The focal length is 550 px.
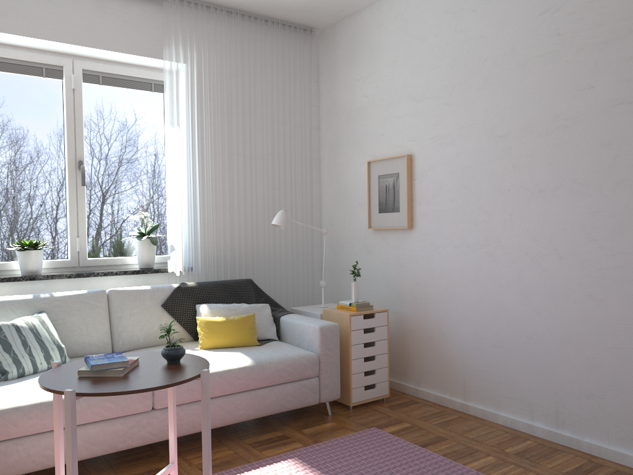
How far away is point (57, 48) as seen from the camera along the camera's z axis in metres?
3.69

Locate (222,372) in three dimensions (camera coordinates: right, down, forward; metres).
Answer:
(-0.52, 0.69, 3.05)

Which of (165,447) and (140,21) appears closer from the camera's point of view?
(165,447)

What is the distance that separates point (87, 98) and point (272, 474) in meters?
2.88

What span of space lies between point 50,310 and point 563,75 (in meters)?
3.19

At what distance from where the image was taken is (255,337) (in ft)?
11.5

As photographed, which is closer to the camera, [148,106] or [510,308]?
[510,308]

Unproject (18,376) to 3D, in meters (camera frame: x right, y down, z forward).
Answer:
(-1.51, 0.66, 2.78)

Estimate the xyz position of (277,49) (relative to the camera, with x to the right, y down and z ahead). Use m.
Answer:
(-0.32, -1.59, 4.42)

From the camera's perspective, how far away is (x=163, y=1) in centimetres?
391

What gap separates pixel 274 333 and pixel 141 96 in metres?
2.06

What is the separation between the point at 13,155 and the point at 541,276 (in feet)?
11.3

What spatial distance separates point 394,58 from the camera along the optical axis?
400 centimetres

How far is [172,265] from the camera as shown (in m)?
3.98

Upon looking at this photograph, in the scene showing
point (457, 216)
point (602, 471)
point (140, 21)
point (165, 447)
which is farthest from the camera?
point (140, 21)

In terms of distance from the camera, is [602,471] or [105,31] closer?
[602,471]

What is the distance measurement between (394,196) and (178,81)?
177cm

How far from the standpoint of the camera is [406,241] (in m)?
3.96

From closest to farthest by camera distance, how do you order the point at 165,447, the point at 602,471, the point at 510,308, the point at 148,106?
1. the point at 602,471
2. the point at 165,447
3. the point at 510,308
4. the point at 148,106

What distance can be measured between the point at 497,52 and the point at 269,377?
7.73 ft

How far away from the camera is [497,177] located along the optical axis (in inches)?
130

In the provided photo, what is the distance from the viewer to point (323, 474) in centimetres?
265

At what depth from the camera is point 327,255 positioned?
475 centimetres
